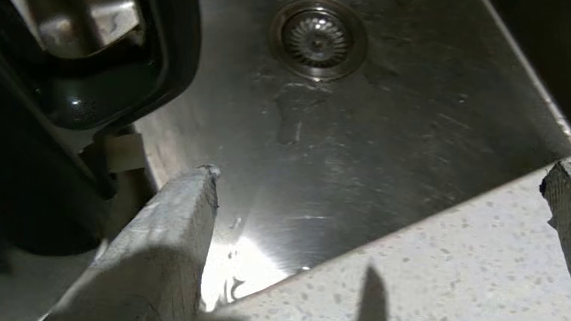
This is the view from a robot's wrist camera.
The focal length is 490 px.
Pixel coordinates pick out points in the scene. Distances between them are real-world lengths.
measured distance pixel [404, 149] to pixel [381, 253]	29 cm
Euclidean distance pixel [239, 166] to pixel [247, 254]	9 cm
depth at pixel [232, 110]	54 cm
